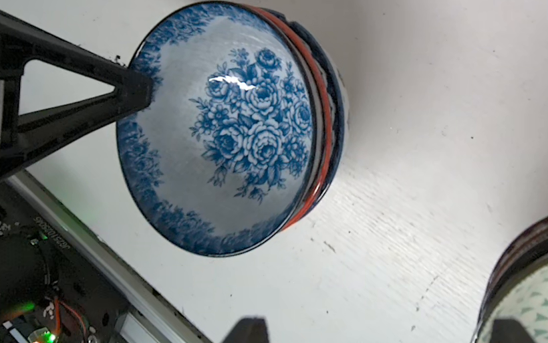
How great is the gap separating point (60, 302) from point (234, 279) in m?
0.169

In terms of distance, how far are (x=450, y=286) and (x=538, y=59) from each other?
13.6 cm

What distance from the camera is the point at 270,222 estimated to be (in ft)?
0.814

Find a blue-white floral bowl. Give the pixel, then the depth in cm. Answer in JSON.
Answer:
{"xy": [230, 118], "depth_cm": 27.7}

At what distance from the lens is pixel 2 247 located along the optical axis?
0.437 metres

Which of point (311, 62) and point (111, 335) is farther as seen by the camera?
point (111, 335)

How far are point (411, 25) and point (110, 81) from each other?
0.166 metres

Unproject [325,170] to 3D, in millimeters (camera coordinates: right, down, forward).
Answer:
(27, -1, 227)

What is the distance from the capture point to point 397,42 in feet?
0.850

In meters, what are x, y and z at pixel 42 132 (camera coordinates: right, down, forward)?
(-0.103, -0.019, 0.233)

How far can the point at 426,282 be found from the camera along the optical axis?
279 millimetres

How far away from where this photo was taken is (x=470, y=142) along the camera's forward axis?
0.810 ft

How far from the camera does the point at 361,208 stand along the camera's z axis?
29.3 cm

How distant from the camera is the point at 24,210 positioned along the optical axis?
1.519 feet

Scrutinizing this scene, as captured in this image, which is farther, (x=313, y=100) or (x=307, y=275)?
(x=307, y=275)

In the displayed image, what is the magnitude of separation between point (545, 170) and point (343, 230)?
0.431 feet

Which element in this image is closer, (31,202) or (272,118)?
(272,118)

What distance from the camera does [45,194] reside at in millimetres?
461
